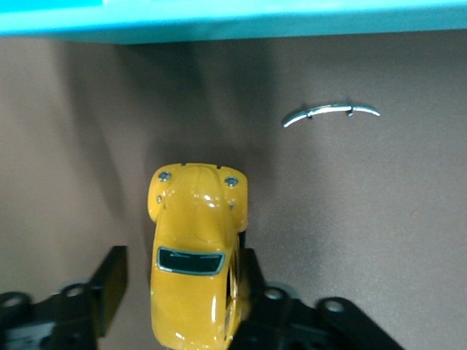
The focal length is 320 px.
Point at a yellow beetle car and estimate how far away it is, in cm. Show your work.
Position in the image: (197, 200)
Edges: (153, 256), (237, 256)
Span in pixels = 237 − 153 = 84 px
Physical span ≈ 4.0 cm
Distance = focal length × physical span / span in pixels = 320 × 4.0 / 84 = 15.2 cm
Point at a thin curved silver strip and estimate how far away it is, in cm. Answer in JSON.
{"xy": [348, 108], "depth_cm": 14.9}
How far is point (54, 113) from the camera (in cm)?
17.2
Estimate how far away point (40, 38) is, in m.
0.164
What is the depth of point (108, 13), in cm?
6.1
